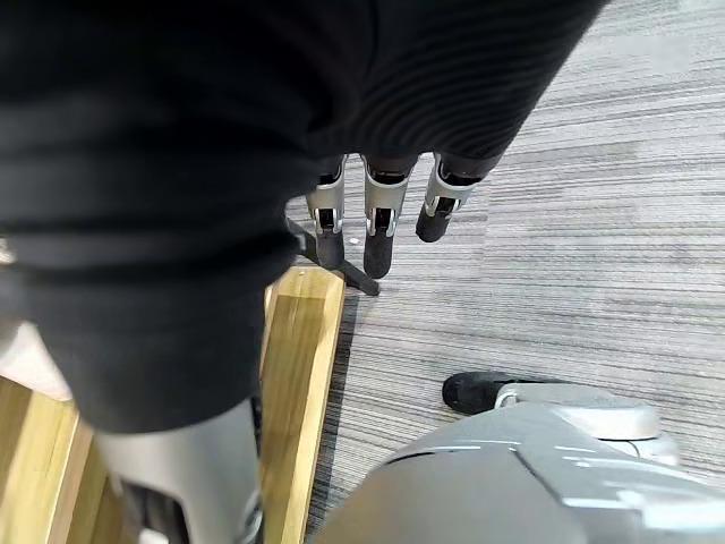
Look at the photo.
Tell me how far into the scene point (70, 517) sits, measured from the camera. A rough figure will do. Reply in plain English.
The estimated depth of point (70, 517) from the camera is 25 centimetres.
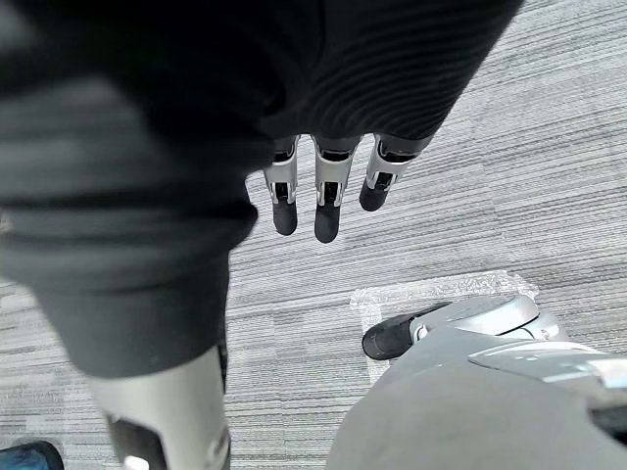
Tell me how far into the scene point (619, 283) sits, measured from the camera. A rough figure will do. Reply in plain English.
The estimated depth of point (619, 283) from the camera is 43 centimetres.
